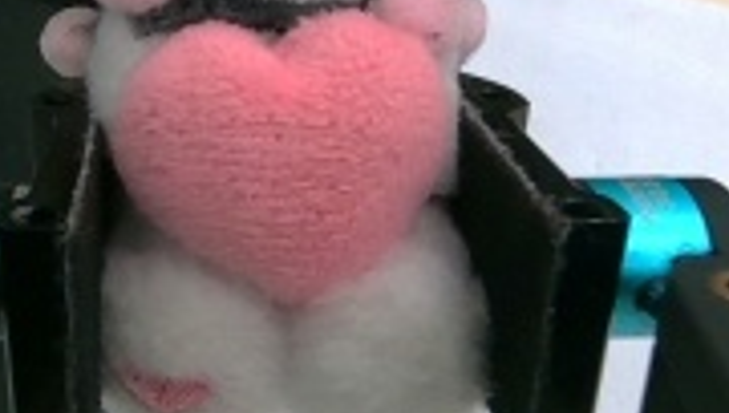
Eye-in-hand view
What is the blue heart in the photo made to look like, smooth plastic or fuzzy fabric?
The heart looks like fuzzy fabric, but it is pink, not blue.

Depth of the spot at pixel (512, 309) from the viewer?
~0.088 meters

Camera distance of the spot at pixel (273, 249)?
~0.083 meters

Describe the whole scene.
A fluffy white plush toy with a large pink heart on its front sits between two black gripper jaws. A shiny teal cylindrical part is visible to the right, next to other black parts. A pale, whitish surface fills the background on the right.

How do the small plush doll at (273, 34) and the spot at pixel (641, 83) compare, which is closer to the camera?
The small plush doll at (273, 34)

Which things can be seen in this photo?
A plush toy with a heart, black gripper jaws, a shiny teal cylindrical part and a pale surface

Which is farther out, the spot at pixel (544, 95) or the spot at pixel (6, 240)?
The spot at pixel (544, 95)

